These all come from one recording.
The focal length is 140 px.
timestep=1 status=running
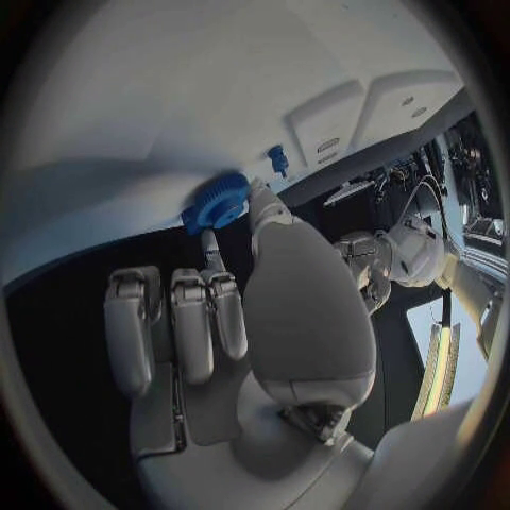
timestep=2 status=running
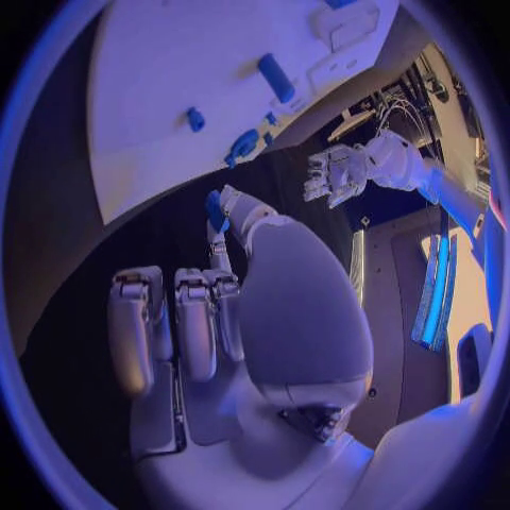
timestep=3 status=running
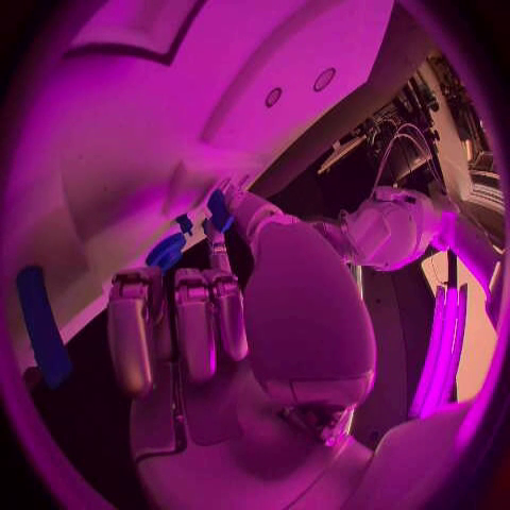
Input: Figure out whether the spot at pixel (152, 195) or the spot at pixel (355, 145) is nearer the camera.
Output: the spot at pixel (152, 195)
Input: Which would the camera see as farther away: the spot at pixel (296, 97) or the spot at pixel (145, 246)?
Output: the spot at pixel (145, 246)
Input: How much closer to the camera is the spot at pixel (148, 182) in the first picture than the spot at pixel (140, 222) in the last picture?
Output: 0.022 m
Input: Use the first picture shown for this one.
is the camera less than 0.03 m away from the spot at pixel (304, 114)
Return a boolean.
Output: false
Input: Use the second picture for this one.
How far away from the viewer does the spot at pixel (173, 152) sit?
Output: approx. 0.121 m
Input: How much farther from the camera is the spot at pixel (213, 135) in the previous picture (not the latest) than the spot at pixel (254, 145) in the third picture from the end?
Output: 0.050 m
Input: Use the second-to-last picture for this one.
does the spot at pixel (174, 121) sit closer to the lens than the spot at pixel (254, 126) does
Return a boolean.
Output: true
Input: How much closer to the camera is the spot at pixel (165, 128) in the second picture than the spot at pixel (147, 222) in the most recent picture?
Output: 0.025 m
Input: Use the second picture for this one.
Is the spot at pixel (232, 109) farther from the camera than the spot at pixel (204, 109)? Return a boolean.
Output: true
